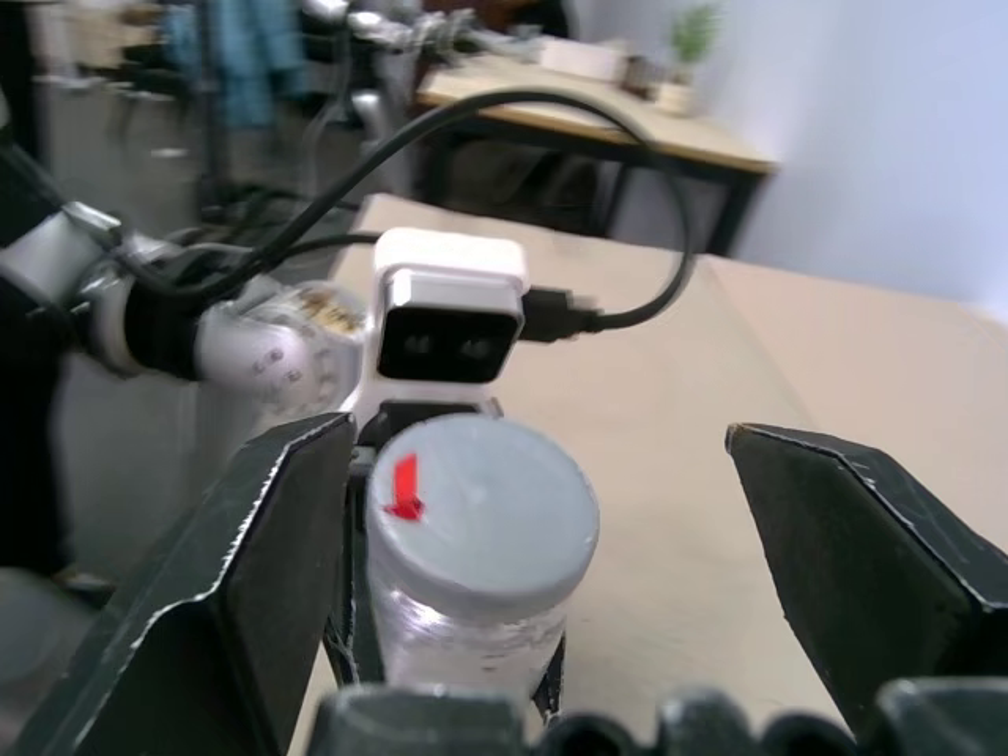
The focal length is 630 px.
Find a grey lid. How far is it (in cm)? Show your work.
Position in the image: (498, 547)
Edges: (367, 506), (597, 527)
Span in pixels = √((597 - 367)² + (527 - 506)²) = 231 px
True span ≈ 4.6 cm
Depth = focal length · true span / span in pixels = 630 · 4.6 / 231 = 12.5 cm
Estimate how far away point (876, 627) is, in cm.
6.8
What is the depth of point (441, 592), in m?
0.115
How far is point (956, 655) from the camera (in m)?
0.059
